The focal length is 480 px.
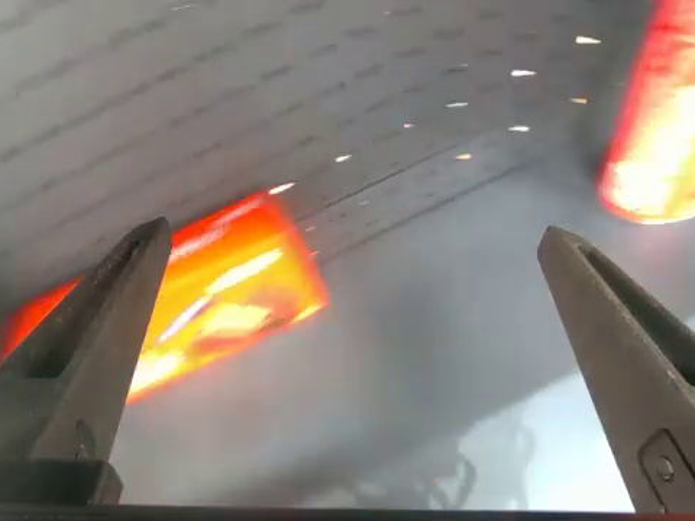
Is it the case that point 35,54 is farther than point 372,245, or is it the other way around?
point 372,245

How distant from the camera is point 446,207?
0.385 m

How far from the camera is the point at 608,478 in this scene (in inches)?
10.29

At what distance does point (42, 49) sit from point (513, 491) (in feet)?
1.067

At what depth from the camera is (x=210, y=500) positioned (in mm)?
294

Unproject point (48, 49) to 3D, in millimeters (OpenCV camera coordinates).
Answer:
(-135, -95, 205)

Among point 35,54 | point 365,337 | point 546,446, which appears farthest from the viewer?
point 365,337

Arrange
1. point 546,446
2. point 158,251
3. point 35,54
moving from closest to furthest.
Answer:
point 158,251 < point 35,54 < point 546,446

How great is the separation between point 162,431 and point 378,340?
6.53 inches

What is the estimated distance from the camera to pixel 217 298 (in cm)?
29.5

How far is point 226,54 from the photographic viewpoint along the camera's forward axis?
9.34 inches

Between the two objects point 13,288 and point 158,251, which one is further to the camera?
point 13,288

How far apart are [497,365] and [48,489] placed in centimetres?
28.5

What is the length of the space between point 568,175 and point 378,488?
26.9 centimetres

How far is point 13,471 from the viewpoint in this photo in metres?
0.059

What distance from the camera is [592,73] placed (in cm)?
34.3

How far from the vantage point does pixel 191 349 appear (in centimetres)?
32.4

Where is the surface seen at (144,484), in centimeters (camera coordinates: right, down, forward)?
(-13.6, 15.0, 30.6)

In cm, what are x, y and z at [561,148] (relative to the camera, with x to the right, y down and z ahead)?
(17.0, -8.9, 38.9)

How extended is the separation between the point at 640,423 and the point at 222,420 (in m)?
0.284

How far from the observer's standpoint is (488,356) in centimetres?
31.1

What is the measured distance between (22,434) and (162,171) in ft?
0.750
